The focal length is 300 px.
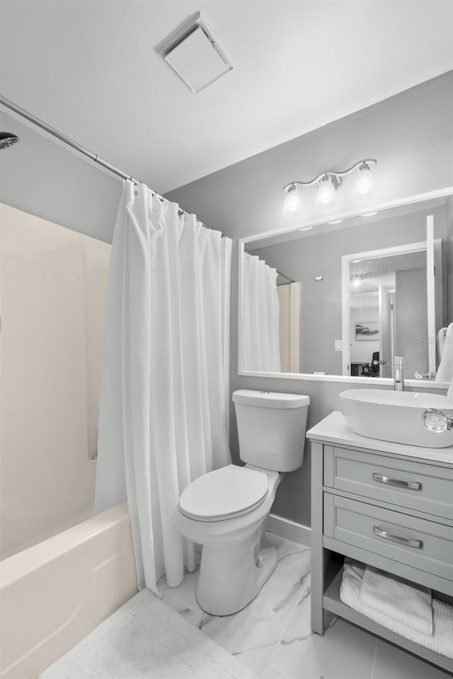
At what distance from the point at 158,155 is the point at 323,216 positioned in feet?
3.89

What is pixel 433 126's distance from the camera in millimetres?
1435

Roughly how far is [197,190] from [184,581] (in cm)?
247

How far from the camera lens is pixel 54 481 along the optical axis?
171 centimetres

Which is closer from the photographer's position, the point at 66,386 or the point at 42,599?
the point at 42,599

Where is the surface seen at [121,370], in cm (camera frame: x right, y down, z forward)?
(-49, 14, 140)

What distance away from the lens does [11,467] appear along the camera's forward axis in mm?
1563

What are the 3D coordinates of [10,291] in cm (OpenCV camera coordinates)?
(-115, -25, 159)

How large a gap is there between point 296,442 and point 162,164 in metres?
2.04

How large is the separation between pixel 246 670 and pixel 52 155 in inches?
107

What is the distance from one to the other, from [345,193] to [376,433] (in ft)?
4.23

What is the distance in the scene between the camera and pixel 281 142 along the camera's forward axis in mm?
1865

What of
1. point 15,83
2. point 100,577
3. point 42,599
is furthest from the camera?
point 15,83

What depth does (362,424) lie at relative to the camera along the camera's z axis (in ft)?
3.67

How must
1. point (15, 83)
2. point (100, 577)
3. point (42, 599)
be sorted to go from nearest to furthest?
point (42, 599), point (100, 577), point (15, 83)

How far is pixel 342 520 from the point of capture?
113 cm

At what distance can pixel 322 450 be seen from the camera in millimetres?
1171

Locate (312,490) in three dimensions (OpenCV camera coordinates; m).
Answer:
(0.34, 0.60, 1.19)

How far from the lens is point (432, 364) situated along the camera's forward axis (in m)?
1.39

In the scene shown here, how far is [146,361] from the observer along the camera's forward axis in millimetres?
1341

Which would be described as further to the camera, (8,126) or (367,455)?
(8,126)

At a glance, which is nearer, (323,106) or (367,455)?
(367,455)

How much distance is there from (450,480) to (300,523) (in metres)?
1.07
